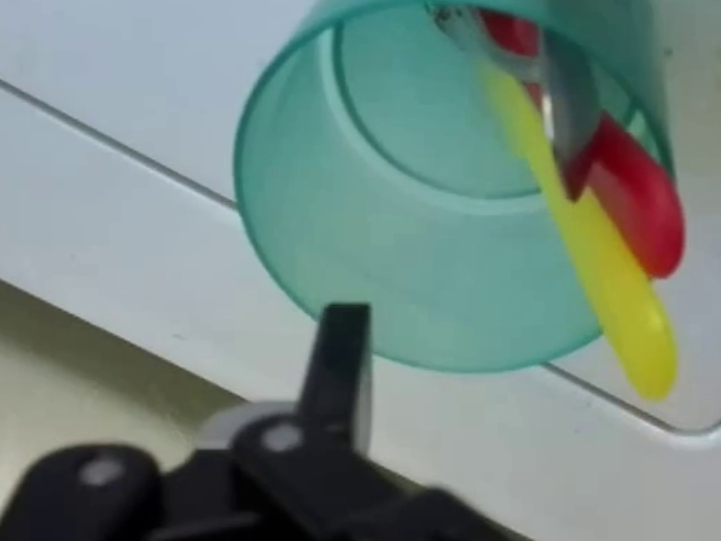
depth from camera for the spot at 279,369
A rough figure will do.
43 centimeters
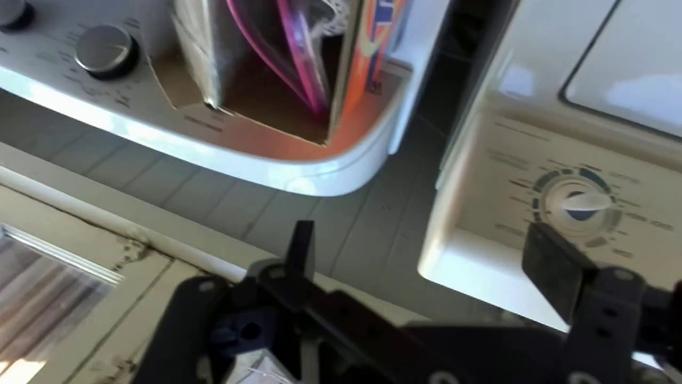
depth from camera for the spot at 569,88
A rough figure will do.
43 centimeters
